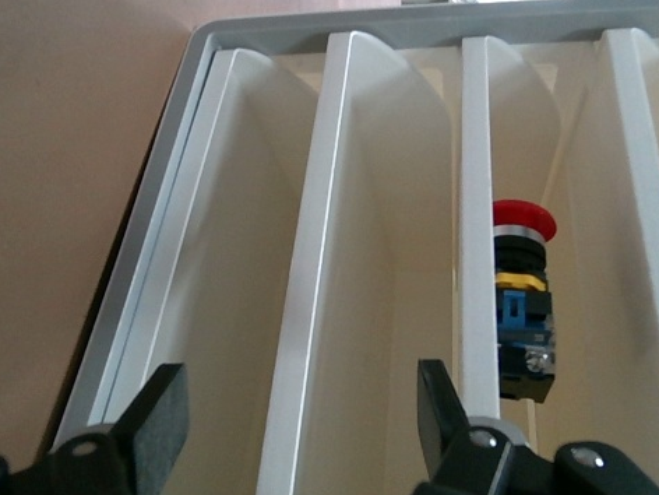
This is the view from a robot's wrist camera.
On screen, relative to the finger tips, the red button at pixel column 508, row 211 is higher.
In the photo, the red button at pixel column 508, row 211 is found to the right of the gripper.
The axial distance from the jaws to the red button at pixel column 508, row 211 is 7.4 cm.
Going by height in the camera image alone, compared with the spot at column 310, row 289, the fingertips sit lower.
